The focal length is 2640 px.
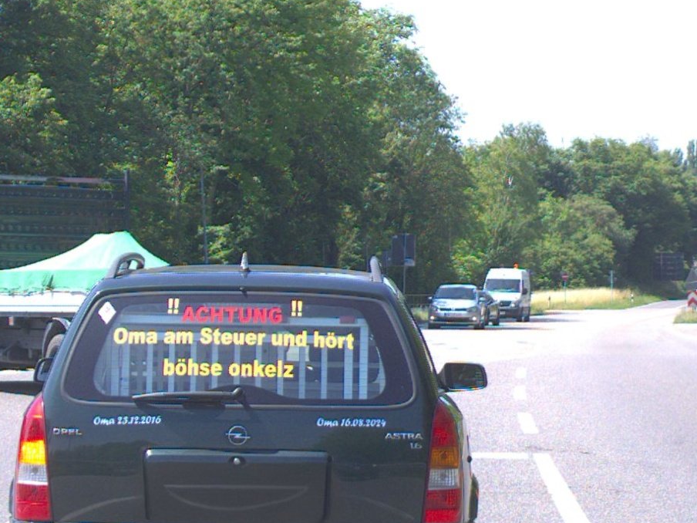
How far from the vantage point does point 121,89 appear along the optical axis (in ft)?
256

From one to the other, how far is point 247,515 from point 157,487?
12.3 inches

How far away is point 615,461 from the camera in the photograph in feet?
64.3

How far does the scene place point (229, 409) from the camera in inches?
346

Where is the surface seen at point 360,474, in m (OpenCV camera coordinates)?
(0.04, 0.70, 8.74)

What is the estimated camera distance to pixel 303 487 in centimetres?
869

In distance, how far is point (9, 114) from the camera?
7148 cm

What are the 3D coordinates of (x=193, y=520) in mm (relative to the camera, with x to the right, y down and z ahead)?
(-512, 850, 8734)

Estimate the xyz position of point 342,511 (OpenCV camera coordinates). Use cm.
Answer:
(-2, 82, 871)

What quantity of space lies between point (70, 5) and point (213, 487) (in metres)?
66.8

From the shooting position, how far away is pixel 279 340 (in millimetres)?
9627

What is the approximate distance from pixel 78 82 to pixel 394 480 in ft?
220

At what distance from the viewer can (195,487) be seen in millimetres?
8805

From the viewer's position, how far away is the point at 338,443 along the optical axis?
8749 millimetres

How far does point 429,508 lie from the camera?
28.7 feet
